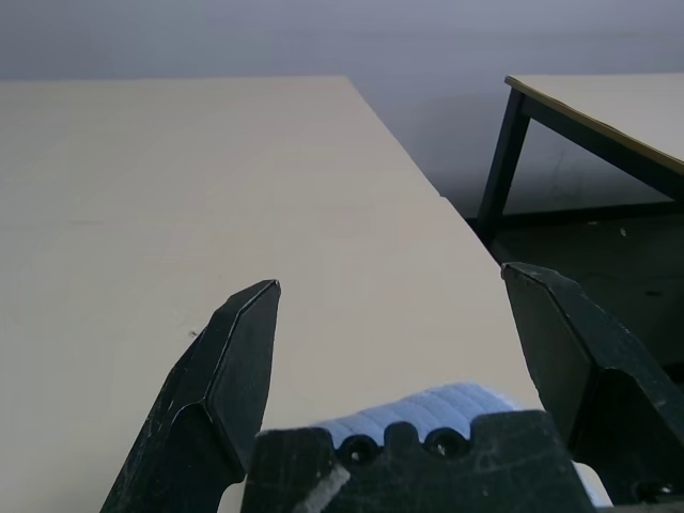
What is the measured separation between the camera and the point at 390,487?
0.192ft

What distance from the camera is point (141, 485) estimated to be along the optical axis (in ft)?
0.203

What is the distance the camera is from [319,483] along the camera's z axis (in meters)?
0.061

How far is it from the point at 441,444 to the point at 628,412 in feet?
0.113

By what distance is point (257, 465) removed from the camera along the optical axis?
0.063m

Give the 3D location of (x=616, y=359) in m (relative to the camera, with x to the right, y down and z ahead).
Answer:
(0.051, 0.019, 0.075)

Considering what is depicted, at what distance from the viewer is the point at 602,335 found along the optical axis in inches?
3.21

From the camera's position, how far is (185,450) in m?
0.073

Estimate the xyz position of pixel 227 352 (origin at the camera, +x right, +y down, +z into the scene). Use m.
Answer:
(-0.023, 0.020, 0.088)

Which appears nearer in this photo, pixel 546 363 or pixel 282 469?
pixel 282 469

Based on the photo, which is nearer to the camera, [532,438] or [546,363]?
[532,438]

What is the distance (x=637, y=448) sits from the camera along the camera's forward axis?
7.0 cm

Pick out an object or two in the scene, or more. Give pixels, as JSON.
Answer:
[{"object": "towel", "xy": [428, 409]}]

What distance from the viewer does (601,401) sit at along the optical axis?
0.078 m

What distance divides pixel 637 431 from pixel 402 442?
41 mm

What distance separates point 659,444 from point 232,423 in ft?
0.243
